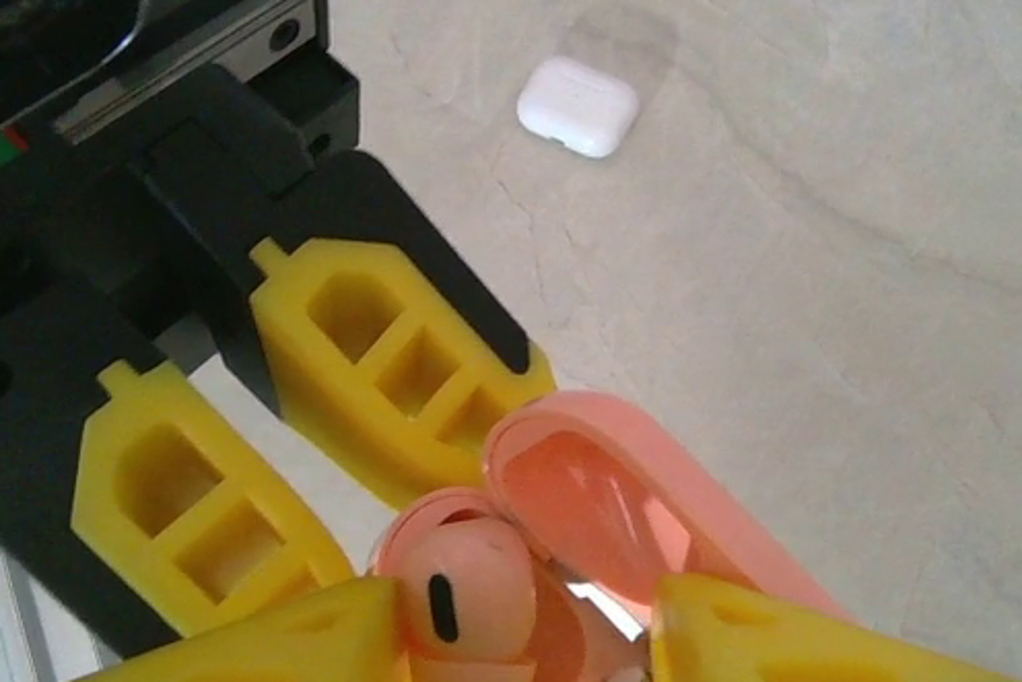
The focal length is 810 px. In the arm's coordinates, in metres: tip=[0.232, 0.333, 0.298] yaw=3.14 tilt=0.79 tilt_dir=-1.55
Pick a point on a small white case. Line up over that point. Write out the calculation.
Small white case: at (580, 108)
Spot straight below the gripper: (526, 617)
Gap right in the image ≈ 0.025 m
Gap up in the image ≈ 0.237 m
Image right, in the arm's axes = (cos(yaw), sin(yaw)) = (cos(3.14), sin(3.14)) = (-1.000, 0.002)
Image up, in the arm's axes = (-sin(yaw), cos(yaw)) = (-0.002, -1.000)
Move = gap right × image right + gap up × image up = 0.025 × (-1.000, 0.002) + 0.237 × (-0.002, -1.000) = (-0.025, -0.237) m
Goal = tip + move = (0.232, 0.333) + (-0.025, -0.237) = (0.207, 0.096) m
Distance to move = √((-0.025)² + (-0.237)²) = 0.238 m
Lined up to begin with (within 0.02 m)? 0.238 ≥ 0.02, so no
